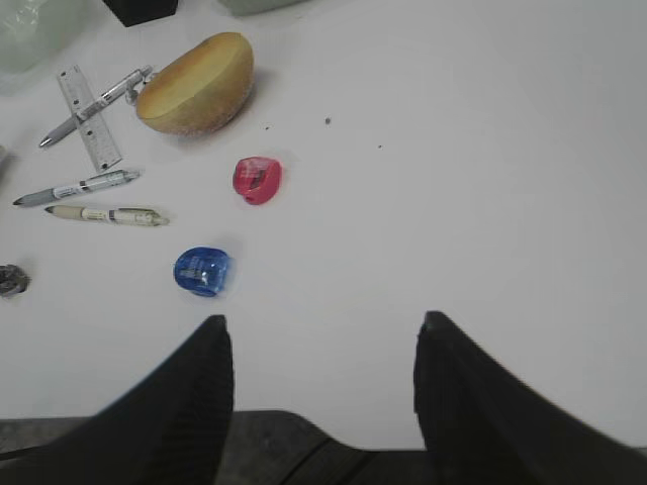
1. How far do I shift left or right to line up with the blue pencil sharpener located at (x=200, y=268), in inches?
Left: 3.5 in
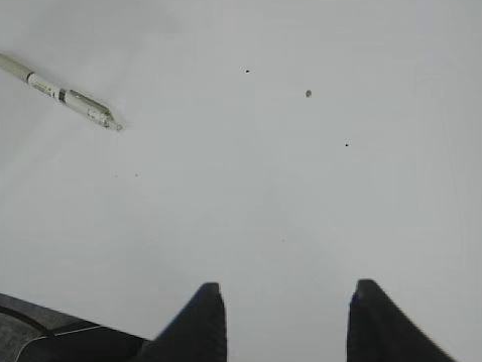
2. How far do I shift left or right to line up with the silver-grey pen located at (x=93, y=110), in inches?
Left: 6.3 in
